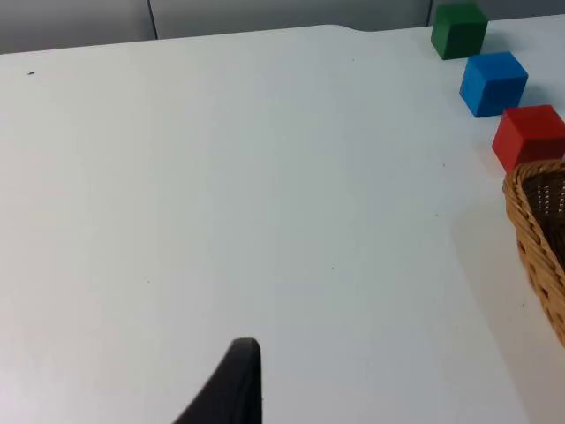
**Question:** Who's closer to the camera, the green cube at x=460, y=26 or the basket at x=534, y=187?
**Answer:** basket

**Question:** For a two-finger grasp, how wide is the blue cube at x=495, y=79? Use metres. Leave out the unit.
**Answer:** 0.070

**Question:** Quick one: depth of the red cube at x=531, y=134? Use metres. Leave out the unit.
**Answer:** 0.521

